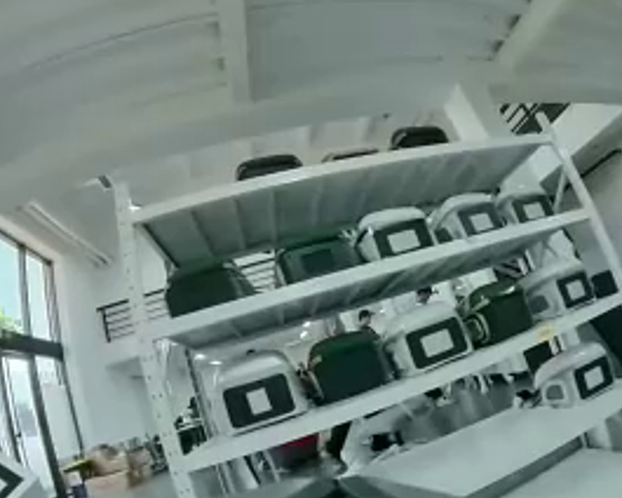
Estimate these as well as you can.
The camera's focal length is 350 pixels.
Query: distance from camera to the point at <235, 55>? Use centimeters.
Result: 179.5
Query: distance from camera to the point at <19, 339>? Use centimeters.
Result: 541.8
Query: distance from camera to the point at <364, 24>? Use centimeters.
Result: 203.2
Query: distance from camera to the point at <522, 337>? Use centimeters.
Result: 116.8
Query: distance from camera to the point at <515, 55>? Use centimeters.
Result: 231.3
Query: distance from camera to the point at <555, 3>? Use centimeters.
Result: 183.7
